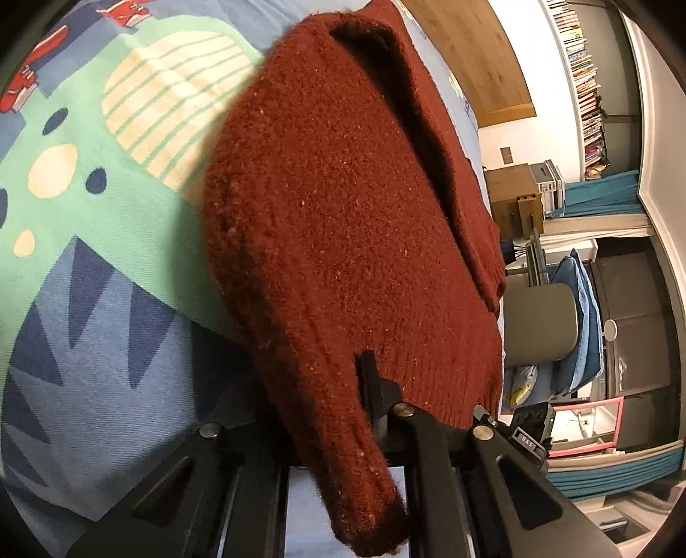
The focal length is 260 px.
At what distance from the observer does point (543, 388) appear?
3.147ft

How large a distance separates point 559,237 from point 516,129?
104.2 centimetres

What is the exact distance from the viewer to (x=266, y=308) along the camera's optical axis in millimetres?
77

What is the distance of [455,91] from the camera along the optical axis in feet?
3.83

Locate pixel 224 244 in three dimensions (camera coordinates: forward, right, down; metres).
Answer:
(0.078, -0.039, -0.014)

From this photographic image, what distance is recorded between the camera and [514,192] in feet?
5.50

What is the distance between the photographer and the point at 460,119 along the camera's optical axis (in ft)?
3.35

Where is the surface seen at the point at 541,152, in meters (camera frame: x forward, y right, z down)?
(1.540, 1.645, -1.152)

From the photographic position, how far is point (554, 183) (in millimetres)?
1493

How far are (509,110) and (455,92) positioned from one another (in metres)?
0.56

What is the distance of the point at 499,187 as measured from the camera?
70.48 inches

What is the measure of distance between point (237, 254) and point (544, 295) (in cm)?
150.8

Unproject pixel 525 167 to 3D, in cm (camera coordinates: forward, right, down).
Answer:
(168.2, 152.7, -103.0)

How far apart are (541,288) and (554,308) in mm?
146

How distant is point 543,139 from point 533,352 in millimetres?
1710

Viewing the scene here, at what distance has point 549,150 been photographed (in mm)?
1485

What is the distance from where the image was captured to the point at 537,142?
1.48 meters
